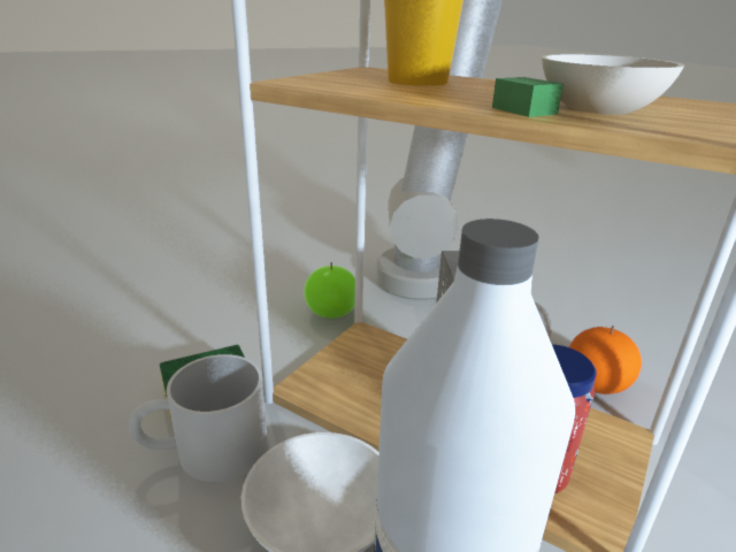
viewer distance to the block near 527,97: 32.3 cm
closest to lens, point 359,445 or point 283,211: Point 359,445
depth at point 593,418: 54.8 cm
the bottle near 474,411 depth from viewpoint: 20.8 cm
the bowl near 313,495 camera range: 46.4 cm
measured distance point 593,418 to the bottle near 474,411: 40.3 cm
